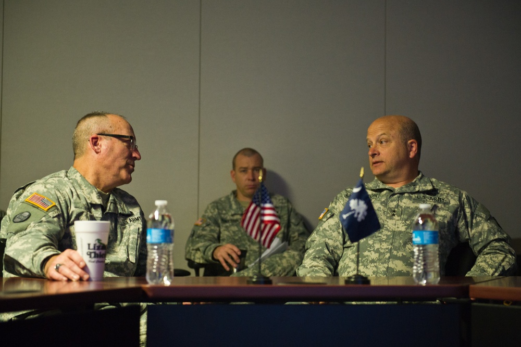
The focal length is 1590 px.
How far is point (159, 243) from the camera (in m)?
3.934
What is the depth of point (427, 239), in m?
3.998
